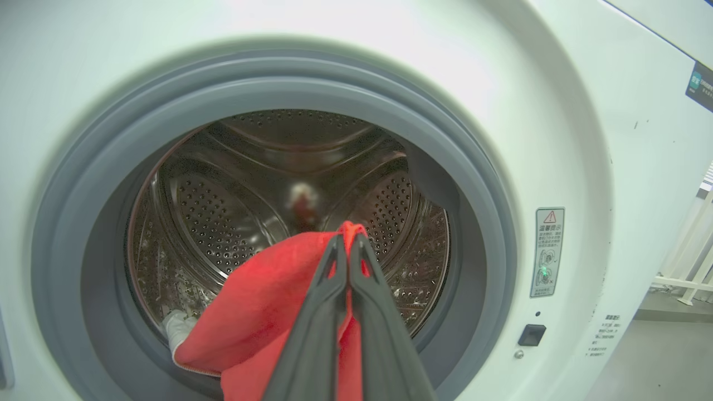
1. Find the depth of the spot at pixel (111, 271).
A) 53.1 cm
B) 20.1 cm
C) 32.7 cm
B
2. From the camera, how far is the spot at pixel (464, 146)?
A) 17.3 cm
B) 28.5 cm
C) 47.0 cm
A
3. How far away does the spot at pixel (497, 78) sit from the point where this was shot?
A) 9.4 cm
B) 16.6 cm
B
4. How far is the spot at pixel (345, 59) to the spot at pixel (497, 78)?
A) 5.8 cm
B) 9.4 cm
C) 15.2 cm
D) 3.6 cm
B
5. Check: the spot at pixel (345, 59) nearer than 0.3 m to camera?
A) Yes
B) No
A
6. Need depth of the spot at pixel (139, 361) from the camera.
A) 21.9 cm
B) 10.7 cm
A
